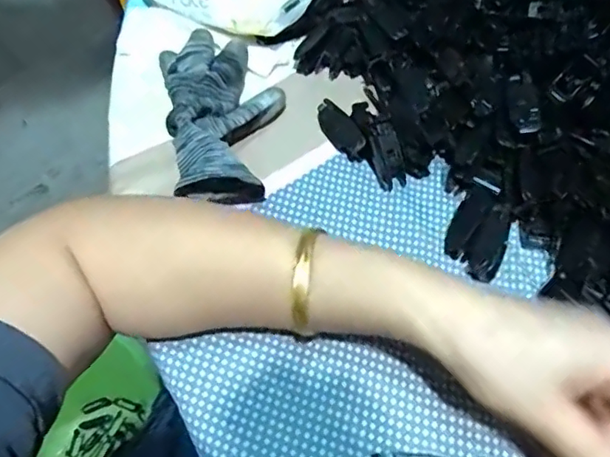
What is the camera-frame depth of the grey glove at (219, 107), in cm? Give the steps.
Edges: (206, 29), (206, 200)
Actual size across the view ≈ 11.5 cm
Size in pixels = 200 − 29 = 171 px
Focal length ≈ 560 px
Depth = focal length × actual size ÷ size in pixels = 560 × 11.5 ÷ 171 = 37.7 cm
